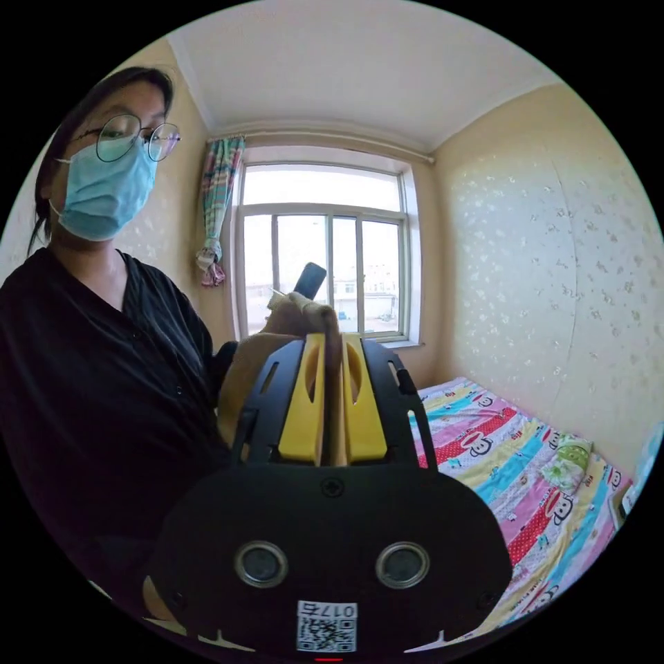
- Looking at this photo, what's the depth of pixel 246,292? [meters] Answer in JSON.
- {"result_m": 1.695}
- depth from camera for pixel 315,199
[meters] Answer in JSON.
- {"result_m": 1.674}
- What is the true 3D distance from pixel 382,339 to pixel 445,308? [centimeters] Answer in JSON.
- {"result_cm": 78.9}
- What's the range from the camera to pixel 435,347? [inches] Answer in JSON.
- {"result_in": 78.2}
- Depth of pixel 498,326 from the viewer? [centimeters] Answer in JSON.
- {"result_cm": 125.3}
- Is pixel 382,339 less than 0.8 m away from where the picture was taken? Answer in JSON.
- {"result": false}
